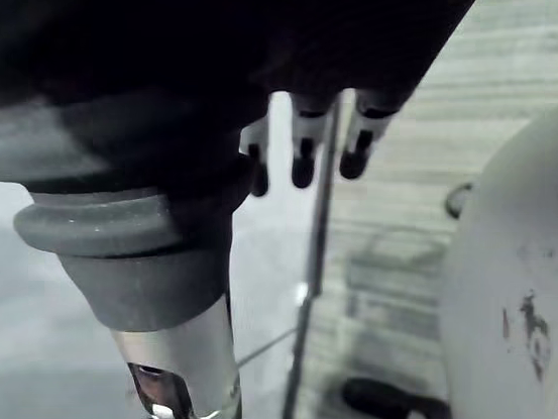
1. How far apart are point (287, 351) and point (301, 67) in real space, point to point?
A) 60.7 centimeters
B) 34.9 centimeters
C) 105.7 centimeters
A
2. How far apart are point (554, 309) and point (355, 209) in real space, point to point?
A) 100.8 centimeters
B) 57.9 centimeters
B
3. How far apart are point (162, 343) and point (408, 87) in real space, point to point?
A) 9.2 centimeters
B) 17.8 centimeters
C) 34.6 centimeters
A
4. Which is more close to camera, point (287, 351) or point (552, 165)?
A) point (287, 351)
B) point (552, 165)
B
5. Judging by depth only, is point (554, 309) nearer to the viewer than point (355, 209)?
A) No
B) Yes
B
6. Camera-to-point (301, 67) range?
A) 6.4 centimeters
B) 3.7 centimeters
A
